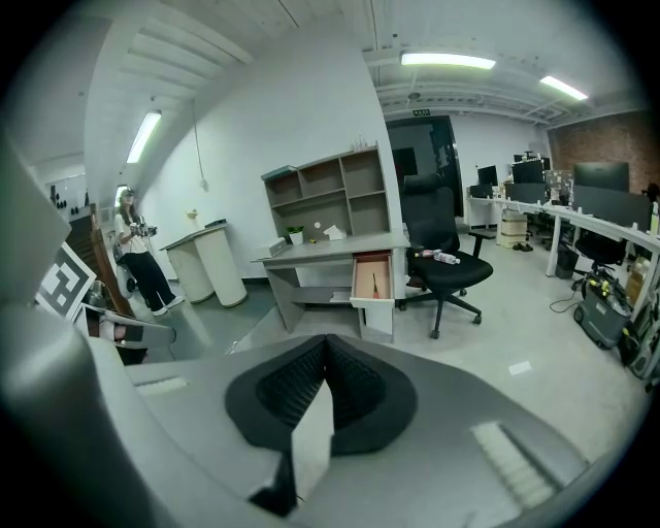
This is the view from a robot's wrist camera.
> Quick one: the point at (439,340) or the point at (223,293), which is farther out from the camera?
point at (223,293)
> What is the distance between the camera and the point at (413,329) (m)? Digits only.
1.05
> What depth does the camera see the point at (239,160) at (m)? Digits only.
1.25
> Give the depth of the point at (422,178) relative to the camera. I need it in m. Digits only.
1.16
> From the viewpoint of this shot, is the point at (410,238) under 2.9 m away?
Yep.
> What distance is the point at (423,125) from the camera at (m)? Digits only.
2.77
